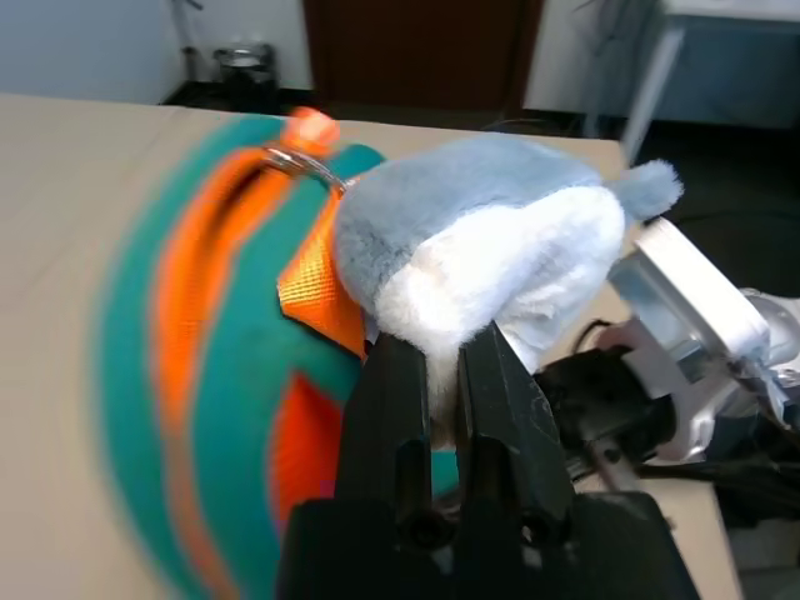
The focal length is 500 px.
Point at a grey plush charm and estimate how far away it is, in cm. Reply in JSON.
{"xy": [465, 234], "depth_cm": 10.3}
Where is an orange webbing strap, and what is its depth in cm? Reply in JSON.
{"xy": [193, 278], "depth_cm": 13.7}
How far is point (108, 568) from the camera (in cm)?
29.6
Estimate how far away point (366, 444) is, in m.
0.078
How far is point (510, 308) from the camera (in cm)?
12.0
